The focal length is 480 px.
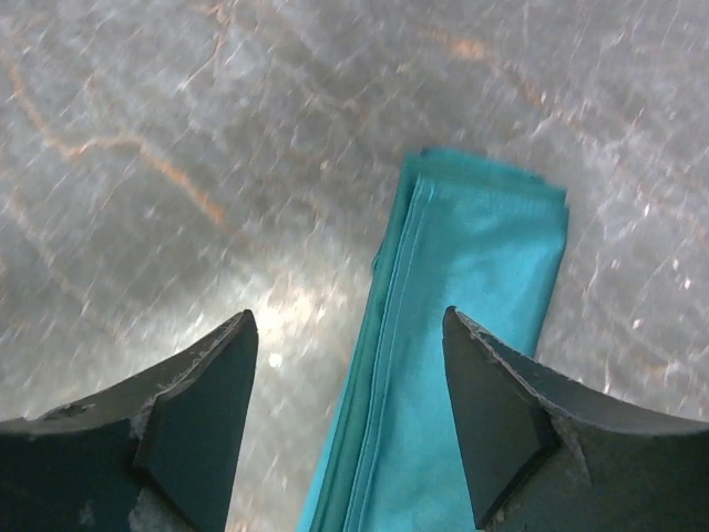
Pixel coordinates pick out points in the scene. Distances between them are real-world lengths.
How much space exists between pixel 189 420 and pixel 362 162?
7.70 inches

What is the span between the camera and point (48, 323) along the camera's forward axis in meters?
0.26

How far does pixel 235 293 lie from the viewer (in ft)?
0.82

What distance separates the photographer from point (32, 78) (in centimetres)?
29.1

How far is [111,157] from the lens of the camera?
0.900ft

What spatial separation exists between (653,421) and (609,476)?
2.1 cm

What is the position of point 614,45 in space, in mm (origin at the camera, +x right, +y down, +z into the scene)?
(143, -121, 262)

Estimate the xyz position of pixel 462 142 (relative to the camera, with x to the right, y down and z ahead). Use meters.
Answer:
(0.058, -0.066, 0.258)

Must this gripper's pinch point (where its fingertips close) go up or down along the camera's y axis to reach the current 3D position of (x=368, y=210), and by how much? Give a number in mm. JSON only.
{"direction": "up", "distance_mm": 47}

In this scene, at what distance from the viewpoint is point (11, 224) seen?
271mm

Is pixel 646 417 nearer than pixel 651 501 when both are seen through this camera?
No

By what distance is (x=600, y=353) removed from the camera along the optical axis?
0.23 metres

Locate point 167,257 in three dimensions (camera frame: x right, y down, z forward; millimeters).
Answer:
(-101, -5, 258)

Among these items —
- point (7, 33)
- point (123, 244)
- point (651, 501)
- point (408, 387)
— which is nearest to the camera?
point (651, 501)

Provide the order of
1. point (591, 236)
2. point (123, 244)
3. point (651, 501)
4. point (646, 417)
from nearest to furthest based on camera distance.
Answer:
point (651, 501), point (646, 417), point (591, 236), point (123, 244)

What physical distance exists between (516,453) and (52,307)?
0.856ft

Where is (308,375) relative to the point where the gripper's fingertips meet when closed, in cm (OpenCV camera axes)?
(-2.1, 3.7, 8.9)

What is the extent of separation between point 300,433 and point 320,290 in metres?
0.07

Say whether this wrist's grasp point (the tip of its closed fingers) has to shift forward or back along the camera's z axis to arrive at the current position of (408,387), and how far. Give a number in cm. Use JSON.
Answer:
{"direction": "forward", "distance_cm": 7.1}

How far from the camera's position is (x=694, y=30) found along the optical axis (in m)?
0.26

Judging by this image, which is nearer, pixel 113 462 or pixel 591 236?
pixel 113 462

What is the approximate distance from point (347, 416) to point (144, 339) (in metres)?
0.12

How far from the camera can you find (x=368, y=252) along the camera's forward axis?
0.25 meters

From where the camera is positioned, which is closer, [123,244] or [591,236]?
[591,236]

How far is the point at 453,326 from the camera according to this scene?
0.14 m

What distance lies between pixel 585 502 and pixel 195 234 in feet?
0.77

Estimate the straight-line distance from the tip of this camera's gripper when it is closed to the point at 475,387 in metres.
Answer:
0.05
